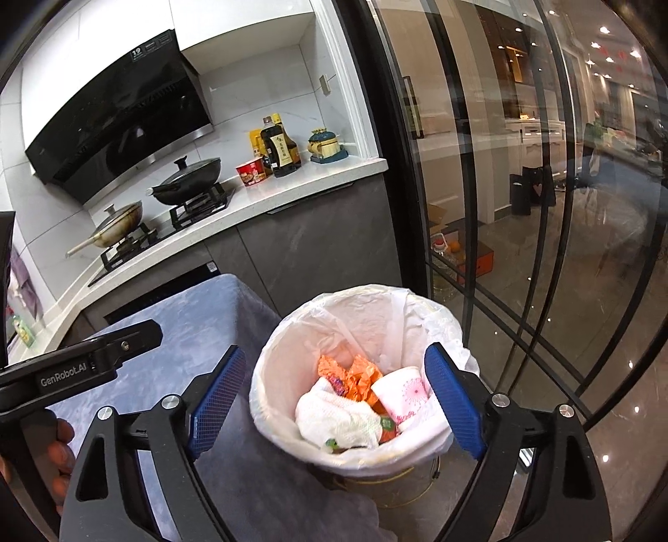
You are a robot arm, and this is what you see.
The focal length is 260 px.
**Please report the distance between the lens and the surface at (397, 330). Use millimeters.**
Close to 385mm.

**Which is the far one, the white liner located at (359, 300) or the crumpled white paper towel located at (338, 413)?**
The white liner is more distant.

**Depth of the surface at (380, 303) from the viewer in millimeters?**
Depth: 377mm.

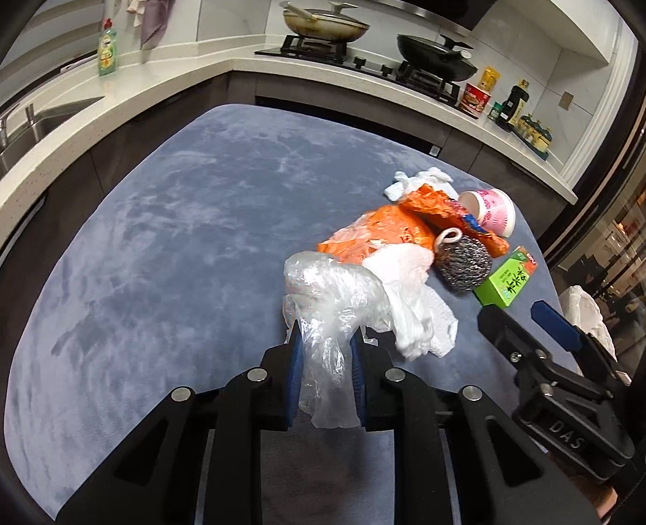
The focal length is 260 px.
**Please report the distance between the lens and the surface at (290, 63). Use millimeters.**
Close to 536mm.

**Which is the far one, the green box located at (508, 278) or the surface at (304, 420)?**
The green box located at (508, 278) is more distant.

**Depth of the surface at (309, 208) from the viewer in millimeters?**
Depth: 268mm.

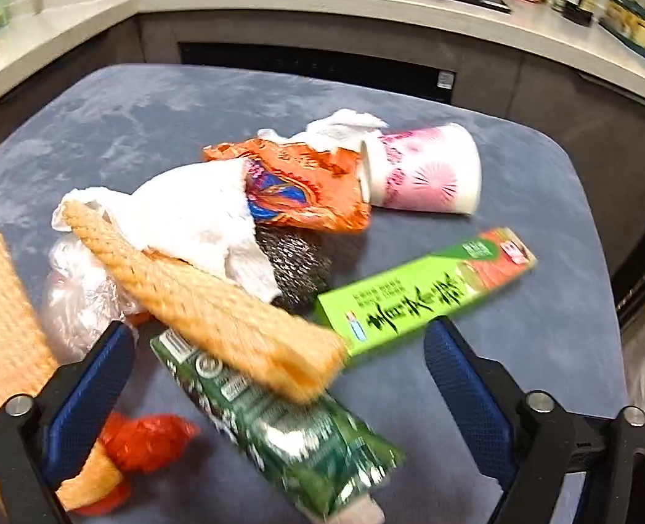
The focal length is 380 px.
**Please report the distance between the lens and the surface at (568, 180). Use millimeters.**
Close to 352mm.

**Which is the far one, the green tube located at (279, 423) or the green box located at (427, 288)?**
The green box is more distant.

**Depth of the pink-and-white cup located at (427, 171) from the viewer in millimeters?**
Depth: 267mm.

